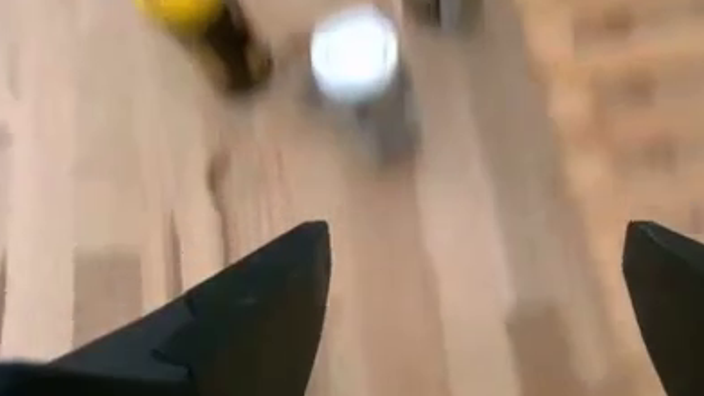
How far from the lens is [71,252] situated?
16.04 inches

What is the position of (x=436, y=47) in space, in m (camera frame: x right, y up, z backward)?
(0.059, 0.105, -0.402)

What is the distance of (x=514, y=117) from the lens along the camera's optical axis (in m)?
0.380

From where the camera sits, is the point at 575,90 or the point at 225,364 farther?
the point at 575,90

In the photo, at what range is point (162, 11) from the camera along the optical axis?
0.320 metres

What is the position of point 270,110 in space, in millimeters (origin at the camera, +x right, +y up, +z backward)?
(-54, 60, -411)

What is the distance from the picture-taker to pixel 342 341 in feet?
1.194

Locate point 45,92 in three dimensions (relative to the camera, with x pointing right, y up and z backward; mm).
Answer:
(-216, 76, -444)

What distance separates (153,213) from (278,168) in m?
0.085

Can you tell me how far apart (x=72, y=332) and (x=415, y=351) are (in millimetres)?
212

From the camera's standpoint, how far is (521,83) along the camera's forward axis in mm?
385

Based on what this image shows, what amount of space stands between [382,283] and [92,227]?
19.4 cm

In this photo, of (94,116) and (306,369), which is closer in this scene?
(306,369)

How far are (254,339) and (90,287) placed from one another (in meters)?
0.361

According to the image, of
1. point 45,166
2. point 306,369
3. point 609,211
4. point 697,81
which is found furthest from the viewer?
point 45,166

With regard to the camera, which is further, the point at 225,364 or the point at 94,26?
the point at 94,26

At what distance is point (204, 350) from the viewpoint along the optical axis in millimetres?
65

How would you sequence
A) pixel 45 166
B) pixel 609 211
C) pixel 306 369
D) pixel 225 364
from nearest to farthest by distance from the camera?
pixel 225 364 → pixel 306 369 → pixel 609 211 → pixel 45 166

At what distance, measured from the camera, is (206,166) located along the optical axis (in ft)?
1.339

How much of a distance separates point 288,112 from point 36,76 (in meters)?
0.190

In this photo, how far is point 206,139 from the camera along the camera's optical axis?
41.4 cm

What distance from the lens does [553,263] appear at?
353 mm
